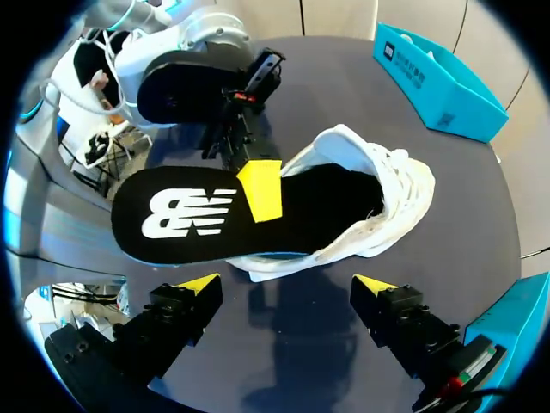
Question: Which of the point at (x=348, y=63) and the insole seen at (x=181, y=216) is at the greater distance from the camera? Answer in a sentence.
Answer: That would be the point at (x=348, y=63).

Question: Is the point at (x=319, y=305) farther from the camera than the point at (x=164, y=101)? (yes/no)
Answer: Yes.

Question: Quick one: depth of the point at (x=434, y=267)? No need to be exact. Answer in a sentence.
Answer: The point at (x=434, y=267) sits about 0.20 m away.

